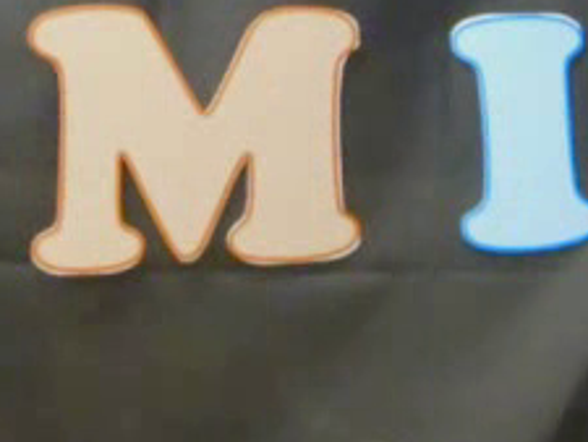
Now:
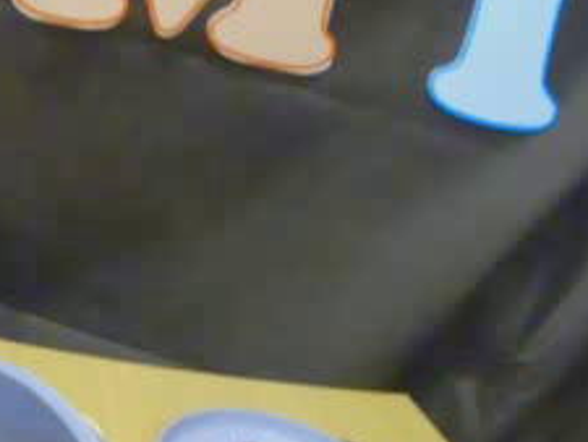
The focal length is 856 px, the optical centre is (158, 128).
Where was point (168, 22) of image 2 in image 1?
[187, 247]
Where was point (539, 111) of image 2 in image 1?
[583, 219]
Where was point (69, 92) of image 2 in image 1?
[117, 331]
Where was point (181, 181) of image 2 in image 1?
[256, 387]
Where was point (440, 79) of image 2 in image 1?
[473, 222]
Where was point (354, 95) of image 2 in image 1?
[391, 263]
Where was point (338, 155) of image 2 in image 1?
[395, 322]
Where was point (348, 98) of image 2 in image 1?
[387, 267]
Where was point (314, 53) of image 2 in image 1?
[339, 237]
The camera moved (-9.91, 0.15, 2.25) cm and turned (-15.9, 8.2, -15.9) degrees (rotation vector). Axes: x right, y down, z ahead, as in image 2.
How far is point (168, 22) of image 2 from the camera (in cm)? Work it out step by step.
Match in image 1: (187, 247)
Lens distortion: too large to triangulate
Depth ≈ 81.8 cm
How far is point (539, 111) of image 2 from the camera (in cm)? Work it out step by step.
Match in image 1: (583, 219)
Lens distortion: too large to triangulate
Depth ≈ 88.5 cm
